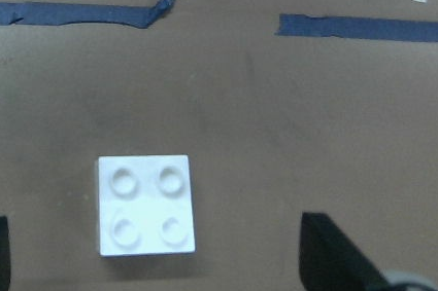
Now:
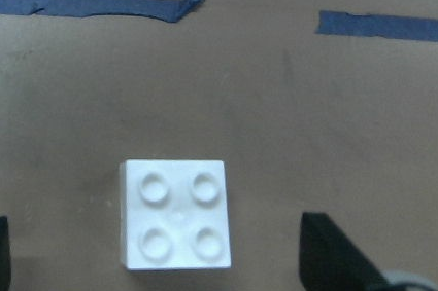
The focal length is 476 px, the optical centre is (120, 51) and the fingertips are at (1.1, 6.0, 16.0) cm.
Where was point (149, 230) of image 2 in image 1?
[120, 220]
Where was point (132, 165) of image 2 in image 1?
[104, 161]
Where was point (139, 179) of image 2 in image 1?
[110, 174]
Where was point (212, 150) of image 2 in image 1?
[179, 145]
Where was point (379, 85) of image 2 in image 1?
[335, 82]
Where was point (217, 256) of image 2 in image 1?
[182, 241]
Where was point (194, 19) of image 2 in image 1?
[163, 24]
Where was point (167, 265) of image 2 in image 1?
[136, 251]
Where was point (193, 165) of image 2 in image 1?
[159, 159]
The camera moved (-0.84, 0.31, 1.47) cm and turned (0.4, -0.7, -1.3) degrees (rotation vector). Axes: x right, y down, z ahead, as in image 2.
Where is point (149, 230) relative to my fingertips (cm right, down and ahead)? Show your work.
In image 1: (120, 220)
Lens distortion: small
With the camera's turn undone = (120, 220) rotated by (-0.4, 0.7, 1.3) degrees = (122, 224)
Shift in x = 122 - 149 = -27 px
Pixels from centre = 122 - 120 = 2 px
Depth = (focal length * move right - pixels from centre * move ahead) / shift = (476 * (-0.84) - 2 * 1.47) / (-27) = (-399.84 - 2.94) / (-27) = -402.78 / (-27) = 14.9 cm
Right of the camera = (x - centre x) * depth / focal length = (149 - 120) * 14.9 / 476 = 0.9 cm
Down from the camera = (y - centre y) * depth / focal length = (230 - 51) * 14.9 / 476 = 5.6 cm
From the fingertips = (right, down, depth) - fingertips = (0.9, 5.6, 14.9) - (1.1, 6.0, 16.0) = (-0.2, -0.4, -1.1) cm
Would closing now pinch that exact spot? yes
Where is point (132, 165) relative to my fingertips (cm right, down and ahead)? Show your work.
In image 1: (104, 161)
Lens distortion: small
With the camera's turn undone = (104, 161) rotated by (-0.4, 0.7, 1.3) degrees = (107, 164)
Shift in x = 107 - 132 = -25 px
Pixels from centre = 107 - 120 = -13 px
Depth = (focal length * move right - pixels from centre * move ahead) / shift = (476 * (-0.84) - (-13) * 1.47) / (-25) = (-399.84 - (-19.11)) / (-25) = -380.73 / (-25) = 15.2 cm
Right of the camera = (x - centre x) * depth / focal length = (132 - 120) * 15.2 / 476 = 0.4 cm
Down from the camera = (y - centre y) * depth / focal length = (165 - 51) * 15.2 / 476 = 3.6 cm
From the fingertips = (right, down, depth) - fingertips = (0.4, 3.6, 15.2) - (1.1, 6.0, 16.0) = (-0.7, -2.4, -0.8) cm
Would closing now pinch that exact spot? no
